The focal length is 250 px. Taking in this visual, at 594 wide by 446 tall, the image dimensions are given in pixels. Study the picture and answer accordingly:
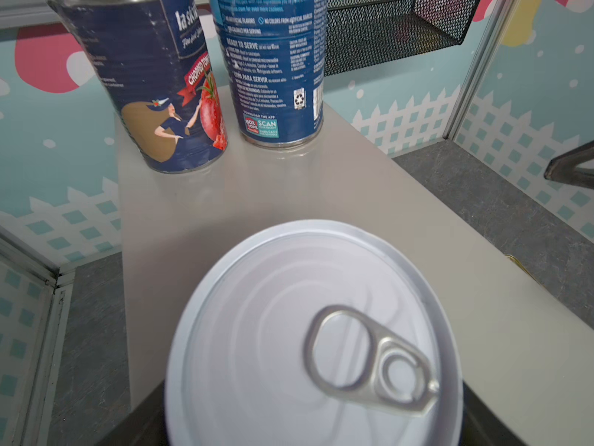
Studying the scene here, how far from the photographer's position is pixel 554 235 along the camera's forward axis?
0.560 meters

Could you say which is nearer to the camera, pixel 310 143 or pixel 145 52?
pixel 145 52

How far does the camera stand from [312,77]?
0.623 feet

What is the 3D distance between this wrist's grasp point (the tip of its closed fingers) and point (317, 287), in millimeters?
35

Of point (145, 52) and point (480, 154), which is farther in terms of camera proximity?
point (480, 154)

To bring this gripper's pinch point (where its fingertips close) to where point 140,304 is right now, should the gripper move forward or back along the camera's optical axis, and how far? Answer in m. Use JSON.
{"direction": "forward", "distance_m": 0.049}

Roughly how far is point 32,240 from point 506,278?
78.7 centimetres

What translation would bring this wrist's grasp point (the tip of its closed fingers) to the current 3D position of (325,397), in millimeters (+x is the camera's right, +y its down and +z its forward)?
(1, -9, -36)

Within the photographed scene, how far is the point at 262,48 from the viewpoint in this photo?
165 millimetres

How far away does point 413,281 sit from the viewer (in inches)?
3.00

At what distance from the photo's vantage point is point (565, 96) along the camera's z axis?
540 millimetres

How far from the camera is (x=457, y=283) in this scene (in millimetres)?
139

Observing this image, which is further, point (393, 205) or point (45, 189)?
point (45, 189)

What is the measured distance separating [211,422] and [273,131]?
0.627 feet

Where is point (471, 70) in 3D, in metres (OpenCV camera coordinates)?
(0.522, -0.427, 0.697)

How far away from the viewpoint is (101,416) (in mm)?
417

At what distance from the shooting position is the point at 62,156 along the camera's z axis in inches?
18.68

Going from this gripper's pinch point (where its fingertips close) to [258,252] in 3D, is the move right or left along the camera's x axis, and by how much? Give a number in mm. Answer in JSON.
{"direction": "left", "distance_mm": 18}

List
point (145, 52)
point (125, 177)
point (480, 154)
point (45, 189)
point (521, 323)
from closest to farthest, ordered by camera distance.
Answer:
point (521, 323), point (145, 52), point (125, 177), point (45, 189), point (480, 154)

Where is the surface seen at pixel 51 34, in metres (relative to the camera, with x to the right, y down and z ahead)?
(-0.348, -0.250, 0.370)

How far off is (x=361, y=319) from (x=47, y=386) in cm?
61.8

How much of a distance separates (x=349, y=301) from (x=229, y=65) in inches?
7.32

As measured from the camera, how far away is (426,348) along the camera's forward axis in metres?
0.065

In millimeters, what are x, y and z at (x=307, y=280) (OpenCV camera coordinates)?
(4, 17, 78)

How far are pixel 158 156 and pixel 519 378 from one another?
253mm

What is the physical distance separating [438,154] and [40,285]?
3.571ft

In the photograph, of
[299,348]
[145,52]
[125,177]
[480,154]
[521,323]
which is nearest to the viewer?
[299,348]
